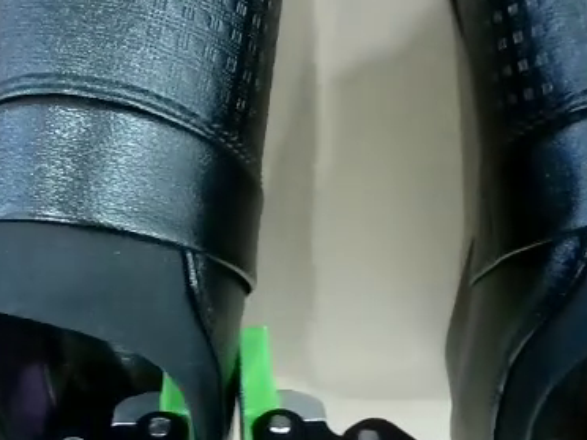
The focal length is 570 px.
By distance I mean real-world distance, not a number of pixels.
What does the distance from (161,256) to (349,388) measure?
0.156m

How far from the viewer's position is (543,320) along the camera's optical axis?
103 millimetres

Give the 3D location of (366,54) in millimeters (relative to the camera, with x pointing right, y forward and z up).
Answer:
(23, 171, 50)

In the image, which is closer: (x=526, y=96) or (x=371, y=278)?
(x=526, y=96)

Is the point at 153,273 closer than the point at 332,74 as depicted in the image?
Yes

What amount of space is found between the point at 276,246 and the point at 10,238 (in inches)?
4.70

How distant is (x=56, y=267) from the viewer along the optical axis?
0.288ft

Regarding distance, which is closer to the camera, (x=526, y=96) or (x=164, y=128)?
(x=164, y=128)

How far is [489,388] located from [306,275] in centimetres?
9.8

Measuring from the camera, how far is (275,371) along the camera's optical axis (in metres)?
0.225

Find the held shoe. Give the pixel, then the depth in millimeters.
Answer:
[115, 48], 94 millimeters

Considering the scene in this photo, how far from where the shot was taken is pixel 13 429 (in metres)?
0.115

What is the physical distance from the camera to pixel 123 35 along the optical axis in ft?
0.311

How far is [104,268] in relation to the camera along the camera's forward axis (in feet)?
0.295

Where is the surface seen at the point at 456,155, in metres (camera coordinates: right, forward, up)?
(0.055, 0.185, 0.021)

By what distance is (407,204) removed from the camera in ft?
0.633

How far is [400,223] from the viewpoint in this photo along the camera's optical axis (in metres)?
0.196
